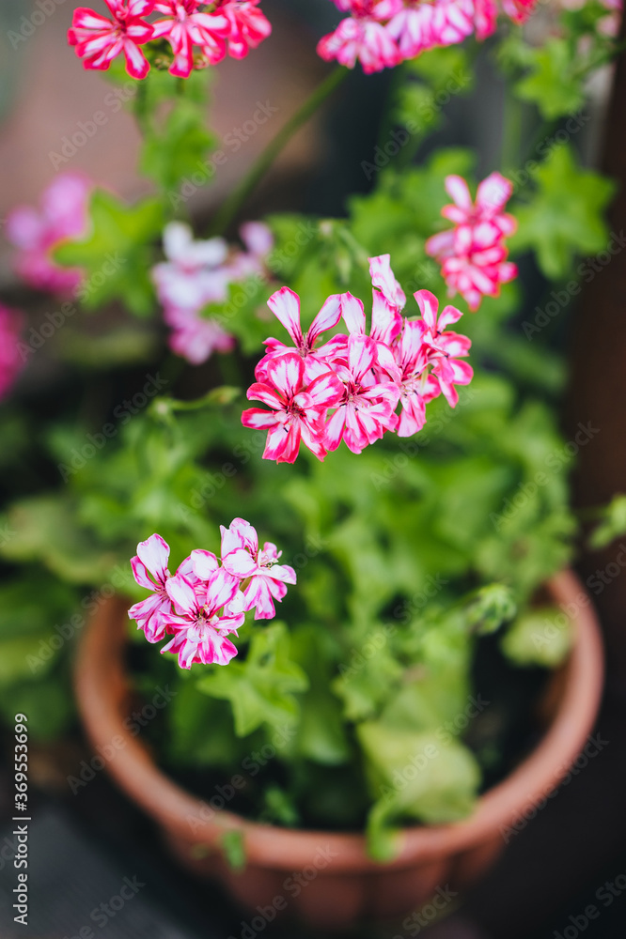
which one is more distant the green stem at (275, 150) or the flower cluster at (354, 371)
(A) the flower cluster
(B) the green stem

(B) the green stem

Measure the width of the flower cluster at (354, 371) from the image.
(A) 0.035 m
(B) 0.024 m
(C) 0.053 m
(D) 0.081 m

(D) 0.081 m

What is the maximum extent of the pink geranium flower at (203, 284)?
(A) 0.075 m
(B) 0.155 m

(A) 0.075 m

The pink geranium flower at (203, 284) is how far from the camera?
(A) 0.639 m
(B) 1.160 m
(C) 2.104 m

(A) 0.639 m

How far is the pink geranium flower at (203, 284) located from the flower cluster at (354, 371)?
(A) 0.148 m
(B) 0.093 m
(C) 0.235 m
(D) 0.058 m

(C) 0.235 m

